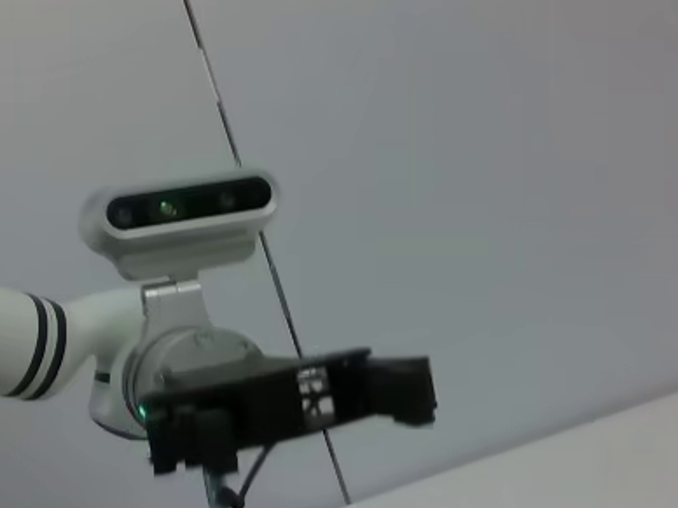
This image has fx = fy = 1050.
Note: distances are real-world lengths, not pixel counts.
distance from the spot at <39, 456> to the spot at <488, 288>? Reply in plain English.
approx 403 millimeters
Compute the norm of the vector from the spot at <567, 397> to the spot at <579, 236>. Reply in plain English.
Close to 141 millimeters.
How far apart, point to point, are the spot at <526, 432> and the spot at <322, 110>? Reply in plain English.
About 332 millimeters.
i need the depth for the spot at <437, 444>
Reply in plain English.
Close to 921 millimeters.
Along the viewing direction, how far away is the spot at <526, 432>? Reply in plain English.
About 933 millimeters.
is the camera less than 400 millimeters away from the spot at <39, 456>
No.
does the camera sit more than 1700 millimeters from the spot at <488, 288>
No.
